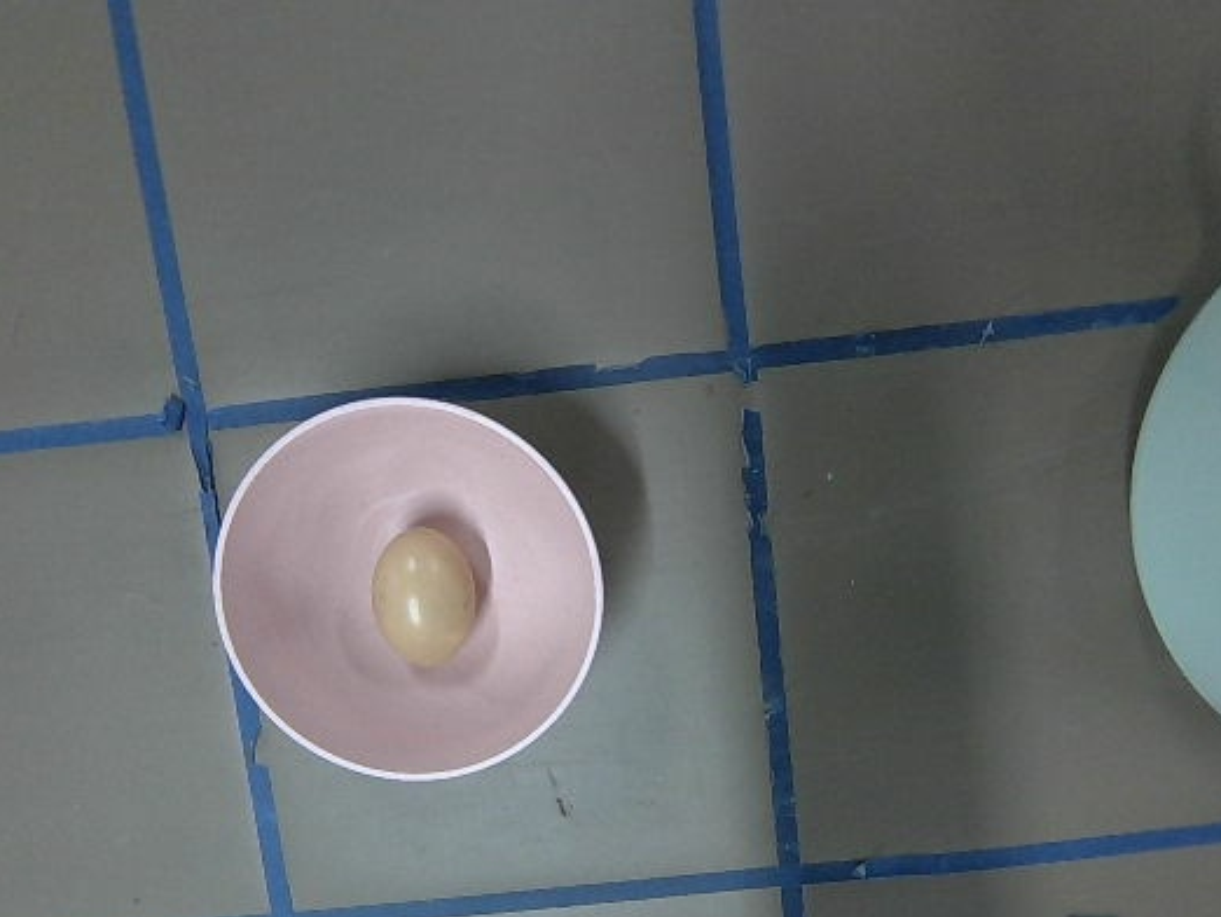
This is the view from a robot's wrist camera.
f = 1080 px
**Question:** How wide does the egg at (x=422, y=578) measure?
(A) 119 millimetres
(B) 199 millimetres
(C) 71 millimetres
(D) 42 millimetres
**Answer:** D

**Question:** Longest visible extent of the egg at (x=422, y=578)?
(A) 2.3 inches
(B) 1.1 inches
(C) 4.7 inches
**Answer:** A

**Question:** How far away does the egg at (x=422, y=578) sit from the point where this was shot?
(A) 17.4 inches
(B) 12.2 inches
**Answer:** A

